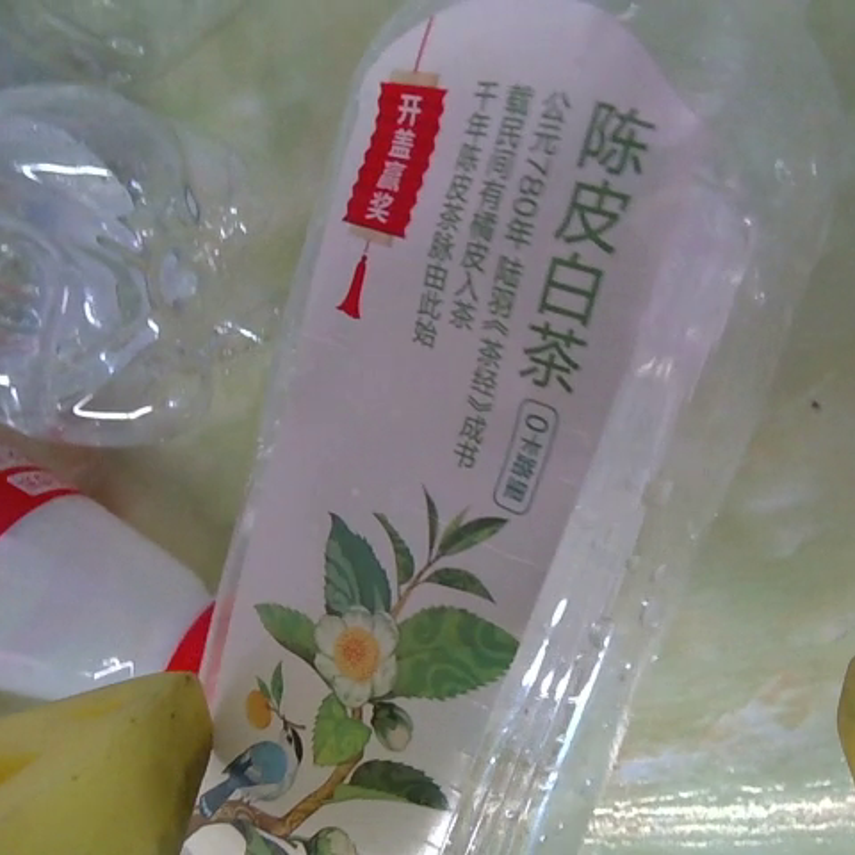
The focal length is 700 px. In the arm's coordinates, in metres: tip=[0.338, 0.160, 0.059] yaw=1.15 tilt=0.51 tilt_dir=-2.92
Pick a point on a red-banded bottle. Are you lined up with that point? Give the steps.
Red-banded bottle: pixel (43, 570)
Going straight down, the gripper lands at: (523, 700)
Error right in the image ≈ -0.107 m
Error up in the image ≈ 0.009 m
Image right, in the arm's axes = (cos(yaw), sin(yaw)) = (cos(1.15), sin(1.15)) = (0.408, 0.913)
Image up, in the arm's axes = (-sin(yaw), cos(yaw)) = (-0.913, 0.408)
Move = error right · image right + error up · image up = -0.107 · (0.408, 0.913) + 0.009 · (-0.913, 0.408) = (-0.052, -0.094) m
Goal = tip + move = (0.338, 0.160) + (-0.052, -0.094) = (0.286, 0.066) m
Distance to move = √((-0.052)² + (-0.094)²) = 0.107 m
Lined up (within 0.02 m)? 0.107 ≥ 0.02, so no
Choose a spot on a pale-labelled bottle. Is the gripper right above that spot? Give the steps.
Pale-labelled bottle: pixel (471, 446)
Going straight down, the gripper lands at: (523, 700)
Error right in the image ≈ 0.000 m
Error up in the image ≈ 0.035 m
Image right, in the arm's axes = (cos(yaw), sin(yaw)) = (cos(1.15), sin(1.15)) = (0.408, 0.913)
Image up, in the arm's axes = (-sin(yaw), cos(yaw)) = (-0.913, 0.408)
Move = error right · image right + error up · image up = 0.000 · (0.408, 0.913) + 0.035 · (-0.913, 0.408) = (-0.032, 0.014) m
Goal = tip + move = (0.338, 0.160) + (-0.032, 0.014) = (0.306, 0.174) m
Distance to move = √((-0.032)² + 0.014²) = 0.035 m
Lined up (within 0.02 m)? 0.035 ≥ 0.02, so no
